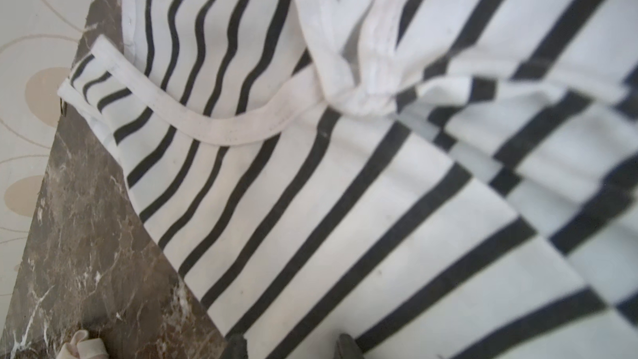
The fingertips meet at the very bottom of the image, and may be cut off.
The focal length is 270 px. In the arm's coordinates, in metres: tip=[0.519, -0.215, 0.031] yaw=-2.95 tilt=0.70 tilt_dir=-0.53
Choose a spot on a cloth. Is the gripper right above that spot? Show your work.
Cloth: at (390, 140)
Going straight down, the gripper lands at: (296, 345)
Error right in the image ~ 0.033 m
Error up in the image ~ 0.067 m
Image right, in the arm's axes = (cos(yaw), sin(yaw)) = (cos(-2.95), sin(-2.95)) = (-0.982, -0.190)
Image up, in the arm's axes = (-sin(yaw), cos(yaw)) = (0.190, -0.982)
Move = error right * image right + error up * image up = 0.033 * (-0.982, -0.190) + 0.067 * (0.190, -0.982) = (-0.020, -0.072) m
Target = tip + move = (0.519, -0.215) + (-0.020, -0.072) = (0.499, -0.287) m
Length of the move = sqrt((-0.020)**2 + (-0.072)**2) = 0.075 m
Lined up (within 0.02 m)? 0.075 >= 0.02, so no
